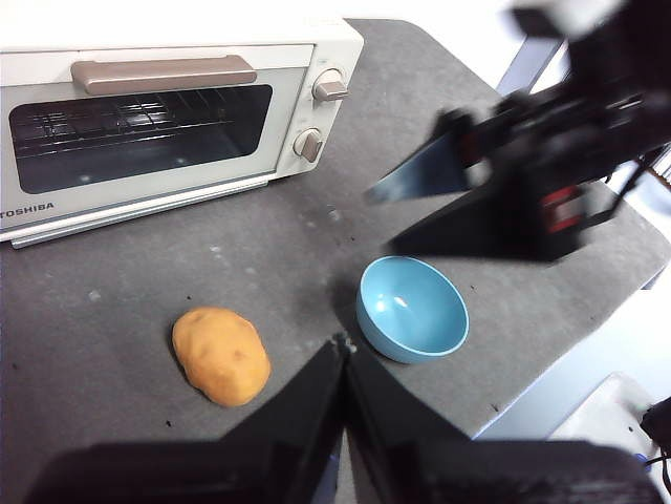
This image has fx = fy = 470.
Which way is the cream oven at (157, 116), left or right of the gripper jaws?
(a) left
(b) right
a
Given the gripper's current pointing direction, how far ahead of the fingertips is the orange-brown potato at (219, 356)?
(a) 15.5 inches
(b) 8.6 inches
b
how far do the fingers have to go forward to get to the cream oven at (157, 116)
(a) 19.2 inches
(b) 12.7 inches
b
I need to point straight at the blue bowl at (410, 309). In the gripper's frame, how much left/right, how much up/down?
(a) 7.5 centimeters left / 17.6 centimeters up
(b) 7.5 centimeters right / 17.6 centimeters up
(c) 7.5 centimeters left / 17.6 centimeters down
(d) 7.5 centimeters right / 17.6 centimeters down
d
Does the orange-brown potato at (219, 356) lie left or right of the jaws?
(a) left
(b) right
a
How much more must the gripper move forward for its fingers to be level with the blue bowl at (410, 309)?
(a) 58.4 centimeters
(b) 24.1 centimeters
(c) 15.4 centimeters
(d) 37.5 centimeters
d
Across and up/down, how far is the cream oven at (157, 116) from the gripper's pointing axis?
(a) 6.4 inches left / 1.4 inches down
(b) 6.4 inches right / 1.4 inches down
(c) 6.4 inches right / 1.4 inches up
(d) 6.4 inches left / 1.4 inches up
d
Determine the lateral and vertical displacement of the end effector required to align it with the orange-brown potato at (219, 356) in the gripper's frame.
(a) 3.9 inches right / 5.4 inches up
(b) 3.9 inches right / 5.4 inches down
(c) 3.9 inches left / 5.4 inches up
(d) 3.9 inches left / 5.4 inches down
d
